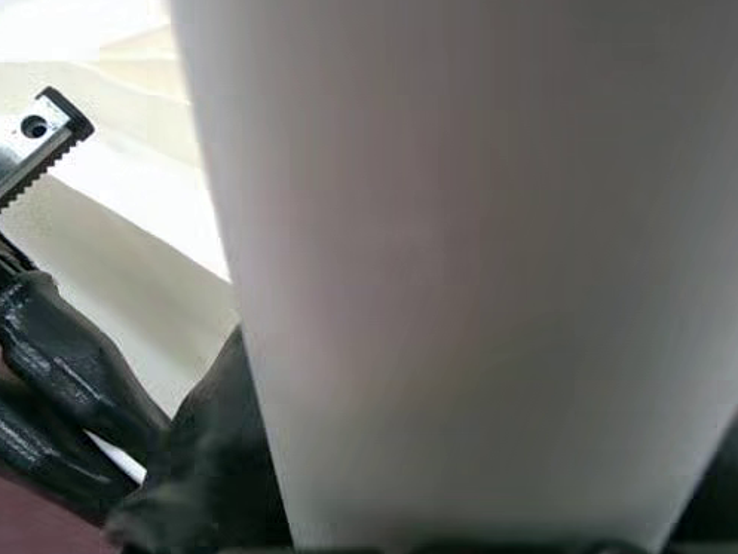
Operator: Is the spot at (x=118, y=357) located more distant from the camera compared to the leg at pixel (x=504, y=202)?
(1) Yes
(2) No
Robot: 1
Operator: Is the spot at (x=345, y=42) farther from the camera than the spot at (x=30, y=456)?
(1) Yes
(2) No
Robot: 2
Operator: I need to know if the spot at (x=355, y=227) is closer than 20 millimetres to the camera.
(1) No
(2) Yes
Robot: 1
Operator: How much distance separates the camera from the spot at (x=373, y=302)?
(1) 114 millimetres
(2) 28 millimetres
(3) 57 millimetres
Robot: 3
